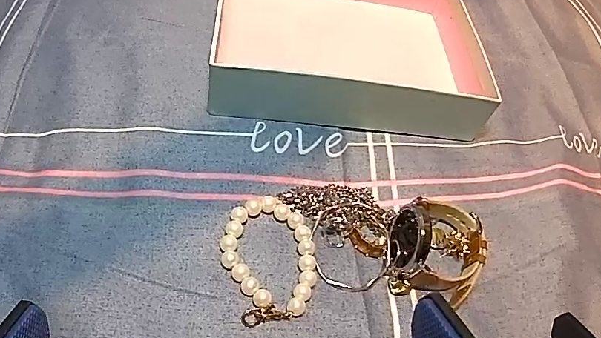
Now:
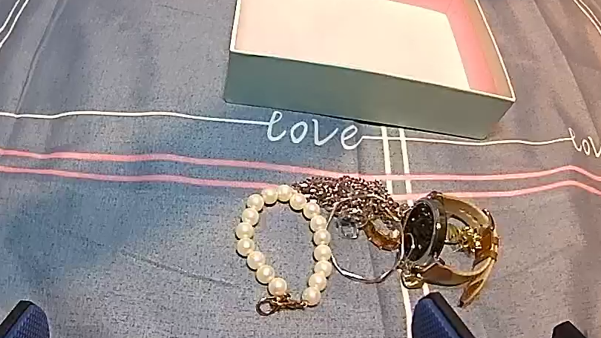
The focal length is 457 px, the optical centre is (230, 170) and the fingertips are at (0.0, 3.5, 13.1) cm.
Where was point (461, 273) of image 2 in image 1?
[449, 279]
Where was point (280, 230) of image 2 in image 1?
[264, 241]
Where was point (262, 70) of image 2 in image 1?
[244, 80]
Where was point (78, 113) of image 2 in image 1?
[65, 130]
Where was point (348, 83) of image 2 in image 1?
[331, 91]
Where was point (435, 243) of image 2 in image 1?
[420, 249]
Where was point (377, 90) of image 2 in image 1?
[361, 96]
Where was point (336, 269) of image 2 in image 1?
[321, 278]
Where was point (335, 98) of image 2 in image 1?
[319, 106]
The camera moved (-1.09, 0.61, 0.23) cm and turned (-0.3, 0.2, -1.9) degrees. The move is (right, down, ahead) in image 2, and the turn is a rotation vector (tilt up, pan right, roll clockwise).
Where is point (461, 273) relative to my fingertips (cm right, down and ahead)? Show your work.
Same point in image 1: (449, 279)
Lens distortion: too large to triangulate
Depth ≈ 23.0 cm
Right of the camera ≈ 13.1 cm
Down from the camera ≈ 5.9 cm
From the fingertips = (right, down, depth) - fingertips = (13.1, 5.9, 23.0) - (0.0, 3.5, 13.1) = (13.1, 2.4, 9.9) cm
Between the fingers? no
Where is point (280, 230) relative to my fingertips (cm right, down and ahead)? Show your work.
Same point in image 1: (264, 241)
Lens distortion: small
Corrected for the turn = (264, 241) rotated by (0.3, -0.2, 1.9) degrees = (260, 240)
Disparity in x = 260 - 280 = -20 px
Pixels from centre = 260 - 230 = 30 px
Depth = (focal length × move right - pixels from centre × move ahead) / disparity = (457 × (-1.09) - 30 × 0.23) / (-20) = (-498.13 - 6.9) / (-20) = -505.03 / (-20) = 25.3 cm
Right of the camera = (x - centre x) × depth / focal length = (280 - 230) × 25.3 / 457 = 2.8 cm
Down from the camera = (y - centre y) × depth / focal length = (230 - 170) × 25.3 / 457 = 3.3 cm
From the fingertips = (right, down, depth) - fingertips = (2.8, 3.3, 25.3) - (0.0, 3.5, 13.1) = (2.8, -0.2, 12.2) cm
Between the fingers? no
